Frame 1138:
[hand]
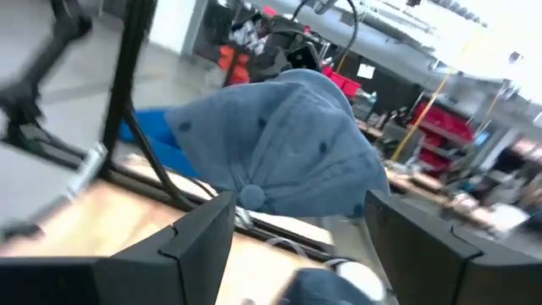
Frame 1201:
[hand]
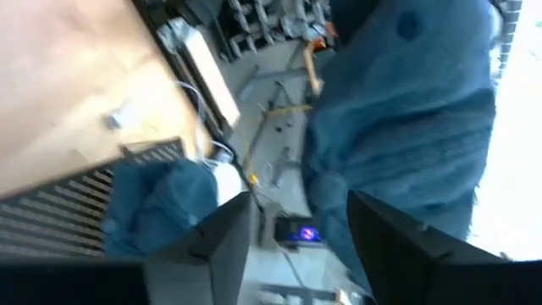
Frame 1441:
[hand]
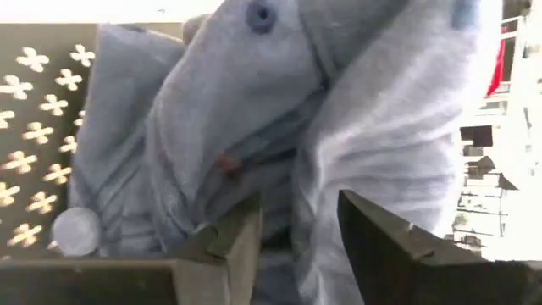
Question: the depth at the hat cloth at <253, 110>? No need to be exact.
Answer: Its depth is about 0.1 m.

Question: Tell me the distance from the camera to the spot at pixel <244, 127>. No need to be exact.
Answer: 0.1 m, roughly.

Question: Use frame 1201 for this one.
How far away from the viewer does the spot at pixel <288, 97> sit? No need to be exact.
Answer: The depth is 3.6 m.

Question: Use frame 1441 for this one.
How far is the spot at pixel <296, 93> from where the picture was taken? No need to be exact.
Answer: Estimated at 0.1 m.

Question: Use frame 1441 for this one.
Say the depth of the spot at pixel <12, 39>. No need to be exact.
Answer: Maybe 0.1 m.

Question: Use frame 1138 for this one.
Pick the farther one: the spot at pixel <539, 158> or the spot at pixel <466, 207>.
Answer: The spot at pixel <539, 158> is the farther one.

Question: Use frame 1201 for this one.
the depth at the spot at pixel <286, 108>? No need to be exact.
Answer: Around 3.6 m.

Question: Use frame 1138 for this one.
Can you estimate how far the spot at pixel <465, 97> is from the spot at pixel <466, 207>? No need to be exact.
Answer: roughly 2.8 m

